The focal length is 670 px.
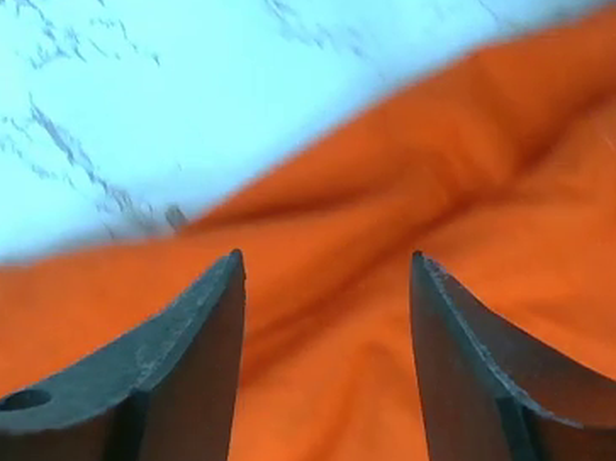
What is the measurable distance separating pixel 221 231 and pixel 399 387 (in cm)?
8.4

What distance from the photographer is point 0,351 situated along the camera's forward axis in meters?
0.262

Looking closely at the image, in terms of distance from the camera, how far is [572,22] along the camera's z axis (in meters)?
0.212

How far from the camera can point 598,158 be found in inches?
7.96

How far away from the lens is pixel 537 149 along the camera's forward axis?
0.220 m

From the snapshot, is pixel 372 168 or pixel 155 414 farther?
pixel 372 168

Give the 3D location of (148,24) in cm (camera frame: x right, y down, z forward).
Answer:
(-6.0, -7.7, 24.5)

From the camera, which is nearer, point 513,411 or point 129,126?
point 513,411

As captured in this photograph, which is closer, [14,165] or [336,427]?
[336,427]

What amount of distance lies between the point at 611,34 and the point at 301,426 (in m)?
0.170

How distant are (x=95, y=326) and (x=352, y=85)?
13.1 centimetres

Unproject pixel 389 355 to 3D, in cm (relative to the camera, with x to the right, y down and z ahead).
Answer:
(2.9, 4.4, 23.8)

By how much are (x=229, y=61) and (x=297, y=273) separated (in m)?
0.082

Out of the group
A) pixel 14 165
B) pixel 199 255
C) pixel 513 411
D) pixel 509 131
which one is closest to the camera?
pixel 513 411

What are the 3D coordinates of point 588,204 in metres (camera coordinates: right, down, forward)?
(0.088, -0.008, 0.206)

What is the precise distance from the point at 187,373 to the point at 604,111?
168 mm

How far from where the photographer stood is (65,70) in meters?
0.255

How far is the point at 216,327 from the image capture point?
0.109 m

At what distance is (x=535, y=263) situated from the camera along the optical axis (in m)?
0.215

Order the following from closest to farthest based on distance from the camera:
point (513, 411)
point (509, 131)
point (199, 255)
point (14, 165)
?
point (513, 411)
point (509, 131)
point (199, 255)
point (14, 165)

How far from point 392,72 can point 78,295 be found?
0.471 ft

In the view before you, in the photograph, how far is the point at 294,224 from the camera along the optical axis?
0.239 m

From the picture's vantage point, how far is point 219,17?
24.0 cm
